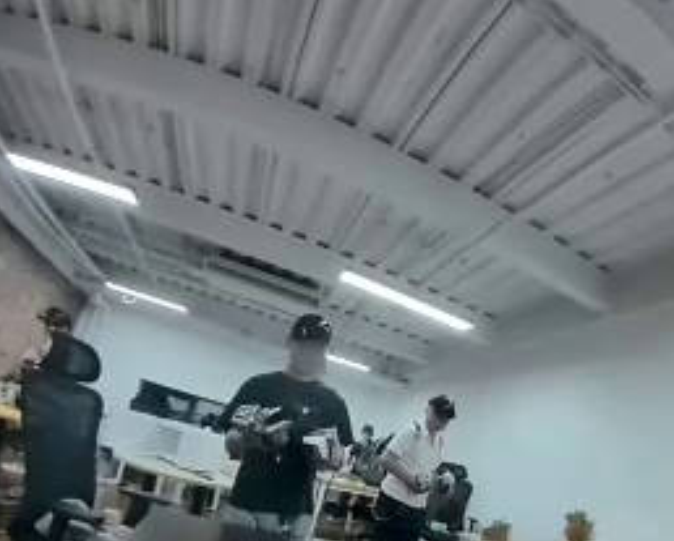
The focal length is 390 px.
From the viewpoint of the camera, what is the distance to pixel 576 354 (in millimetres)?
2863

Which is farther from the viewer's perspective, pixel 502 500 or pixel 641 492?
pixel 502 500

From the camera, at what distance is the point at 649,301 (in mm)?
2297

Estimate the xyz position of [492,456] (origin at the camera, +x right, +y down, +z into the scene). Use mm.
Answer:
(1486, 1811, 3368)

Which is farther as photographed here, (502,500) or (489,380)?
(489,380)

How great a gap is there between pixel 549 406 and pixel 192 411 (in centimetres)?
519.7

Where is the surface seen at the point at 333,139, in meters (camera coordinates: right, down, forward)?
(-0.040, -0.797, 2.507)

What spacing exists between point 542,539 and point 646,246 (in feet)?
8.176

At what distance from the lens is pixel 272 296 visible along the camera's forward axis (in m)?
4.814

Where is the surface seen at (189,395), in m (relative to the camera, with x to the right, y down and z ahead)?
(-2.334, 1.814, 5.982)

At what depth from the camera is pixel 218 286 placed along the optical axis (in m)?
4.937

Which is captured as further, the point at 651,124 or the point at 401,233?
the point at 401,233

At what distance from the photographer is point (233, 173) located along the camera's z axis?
11.483 feet

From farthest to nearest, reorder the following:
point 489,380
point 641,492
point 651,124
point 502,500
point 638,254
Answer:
point 489,380
point 502,500
point 638,254
point 641,492
point 651,124

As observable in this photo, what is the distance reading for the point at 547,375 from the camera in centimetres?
310.0

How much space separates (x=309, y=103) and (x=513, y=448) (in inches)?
128.78

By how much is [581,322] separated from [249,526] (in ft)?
9.780

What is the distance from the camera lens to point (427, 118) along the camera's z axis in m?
2.329

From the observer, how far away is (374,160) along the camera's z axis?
8.293 feet

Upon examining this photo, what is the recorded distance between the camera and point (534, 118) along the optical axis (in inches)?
78.53

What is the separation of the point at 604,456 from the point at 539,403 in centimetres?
91.7

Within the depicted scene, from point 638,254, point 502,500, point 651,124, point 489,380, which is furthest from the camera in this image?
point 489,380

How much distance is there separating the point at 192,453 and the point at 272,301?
2679 millimetres
